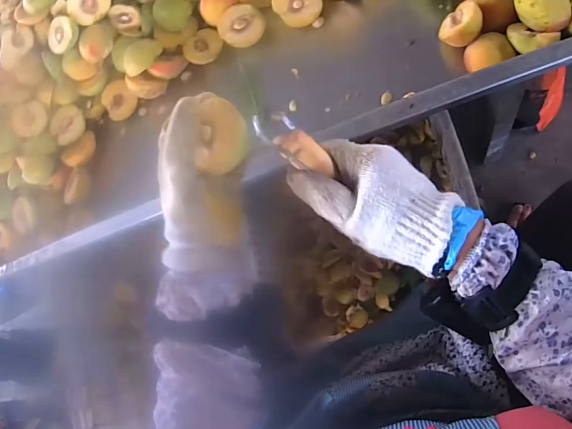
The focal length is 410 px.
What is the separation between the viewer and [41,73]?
1.673 ft

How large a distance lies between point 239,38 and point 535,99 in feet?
1.454

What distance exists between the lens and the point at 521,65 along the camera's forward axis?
0.309m

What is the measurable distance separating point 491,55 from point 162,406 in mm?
445

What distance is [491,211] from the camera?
26.25 inches

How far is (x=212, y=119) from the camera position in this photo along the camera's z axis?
31.1cm

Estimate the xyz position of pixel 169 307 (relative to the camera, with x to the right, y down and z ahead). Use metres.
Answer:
(-0.093, 0.075, 0.309)

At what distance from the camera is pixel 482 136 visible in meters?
0.601

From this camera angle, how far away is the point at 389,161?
28.1 centimetres

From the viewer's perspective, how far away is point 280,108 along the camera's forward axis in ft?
1.492

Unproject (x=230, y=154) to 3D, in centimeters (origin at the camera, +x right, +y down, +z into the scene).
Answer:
(-4.3, -4.7, 31.2)

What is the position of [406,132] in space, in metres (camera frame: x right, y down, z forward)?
(0.204, -0.137, 0.653)

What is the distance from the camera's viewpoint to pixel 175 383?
0.977 feet

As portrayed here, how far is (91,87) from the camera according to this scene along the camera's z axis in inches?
20.61
